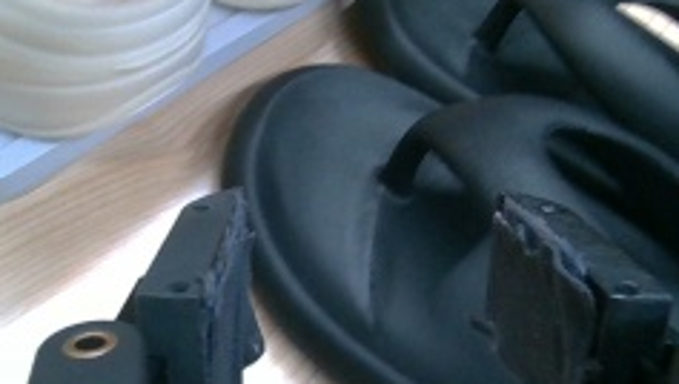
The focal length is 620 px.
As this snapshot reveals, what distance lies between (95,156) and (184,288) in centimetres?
14.3

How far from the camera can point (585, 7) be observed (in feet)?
0.761

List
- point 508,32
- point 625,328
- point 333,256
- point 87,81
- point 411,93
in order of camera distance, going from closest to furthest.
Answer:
point 625,328, point 87,81, point 333,256, point 411,93, point 508,32

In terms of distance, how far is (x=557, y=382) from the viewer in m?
0.086

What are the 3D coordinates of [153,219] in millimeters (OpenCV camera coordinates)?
(-61, 9, 200)

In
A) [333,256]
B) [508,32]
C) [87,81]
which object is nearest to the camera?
[87,81]

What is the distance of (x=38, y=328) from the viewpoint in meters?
0.171

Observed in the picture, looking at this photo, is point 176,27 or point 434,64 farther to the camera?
point 434,64

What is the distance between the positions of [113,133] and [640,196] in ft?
0.588

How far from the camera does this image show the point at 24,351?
167 mm

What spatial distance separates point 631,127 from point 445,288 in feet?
0.281

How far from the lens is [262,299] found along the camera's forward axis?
190 mm

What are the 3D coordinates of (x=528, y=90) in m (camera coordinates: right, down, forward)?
(0.078, -0.042, 0.265)

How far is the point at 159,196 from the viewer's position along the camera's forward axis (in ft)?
0.670

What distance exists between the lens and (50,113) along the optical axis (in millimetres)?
175

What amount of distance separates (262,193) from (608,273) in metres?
0.130

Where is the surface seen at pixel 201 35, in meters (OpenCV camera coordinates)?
(-0.043, -0.048, 0.194)

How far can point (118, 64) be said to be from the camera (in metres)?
0.169

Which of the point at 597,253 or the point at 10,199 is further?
the point at 10,199

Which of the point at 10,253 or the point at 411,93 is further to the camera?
the point at 411,93

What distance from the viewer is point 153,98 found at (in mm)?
192

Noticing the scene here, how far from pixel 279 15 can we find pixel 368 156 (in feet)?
0.244

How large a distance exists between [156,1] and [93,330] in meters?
0.117
